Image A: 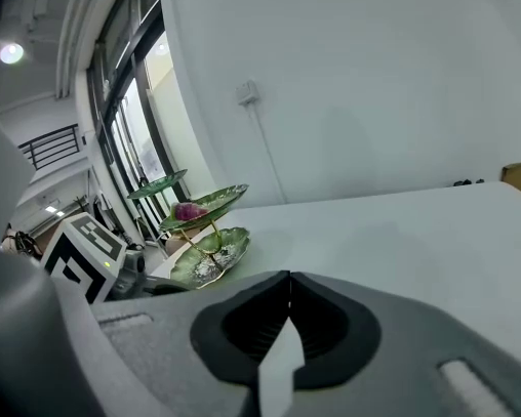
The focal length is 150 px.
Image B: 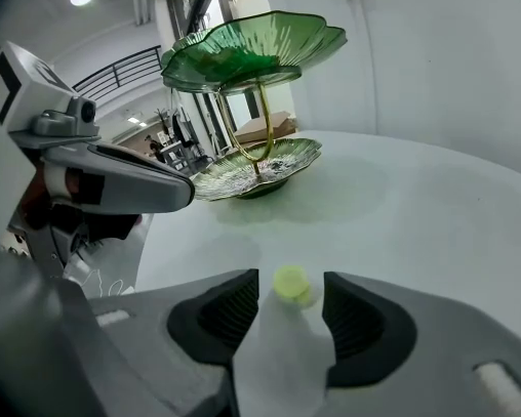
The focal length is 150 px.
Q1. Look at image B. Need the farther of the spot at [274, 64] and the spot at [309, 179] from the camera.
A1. spot at [309, 179]

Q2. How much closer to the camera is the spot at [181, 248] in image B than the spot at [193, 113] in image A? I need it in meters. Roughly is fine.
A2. 0.50

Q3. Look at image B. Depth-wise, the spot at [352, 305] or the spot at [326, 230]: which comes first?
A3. spot at [352, 305]

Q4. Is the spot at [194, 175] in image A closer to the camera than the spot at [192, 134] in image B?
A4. Yep.

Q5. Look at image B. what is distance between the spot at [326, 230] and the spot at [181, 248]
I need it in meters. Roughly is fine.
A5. 0.20

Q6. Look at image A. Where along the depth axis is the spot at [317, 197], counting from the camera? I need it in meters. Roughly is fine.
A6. 0.65

